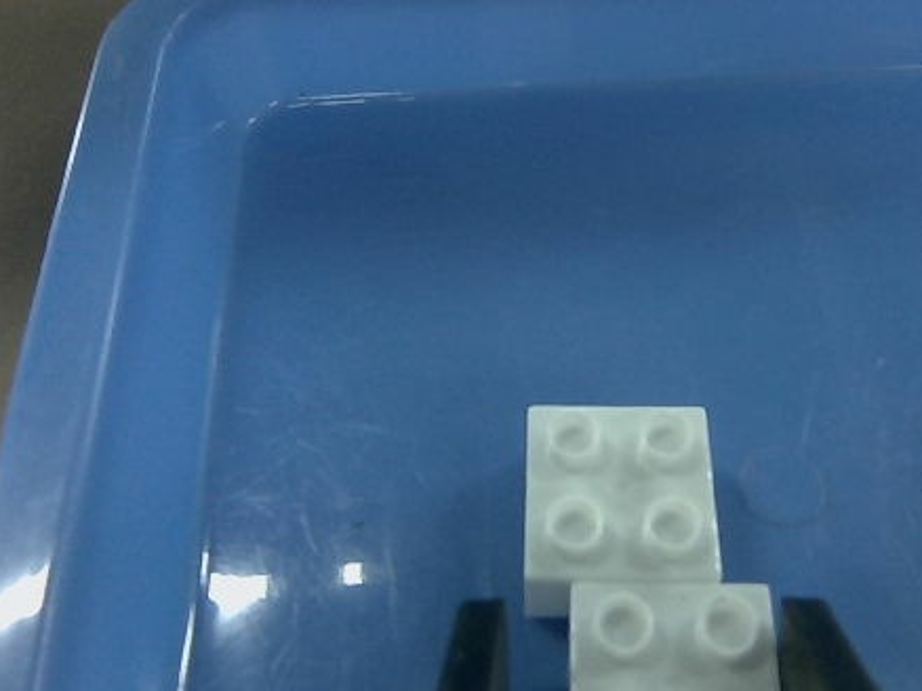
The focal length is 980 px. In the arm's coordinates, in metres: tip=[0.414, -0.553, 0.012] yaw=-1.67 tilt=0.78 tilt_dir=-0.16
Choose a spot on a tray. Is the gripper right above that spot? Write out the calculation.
Tray: at (876, 192)
Where the gripper would land: (642, 656)
Gap right in the image ≈ 0.063 m
Gap up in the image ≈ 0.112 m
Image right, in the arm's axes = (cos(yaw), sin(yaw)) = (cos(-1.67), sin(-1.67)) = (-0.099, -0.995)
Image up, in the arm's axes = (-sin(yaw), cos(yaw)) = (0.995, -0.099)
Move = gap right × image right + gap up × image up = 0.063 × (-0.099, -0.995) + 0.112 × (0.995, -0.099) = (0.105, -0.074) m
Target = tip + move = (0.414, -0.553) + (0.105, -0.074) = (0.519, -0.627) m
Distance to move = √(0.105² + (-0.074)²) = 0.128 m
Lined up (within 0.02 m)? 0.128 ≥ 0.02, so no
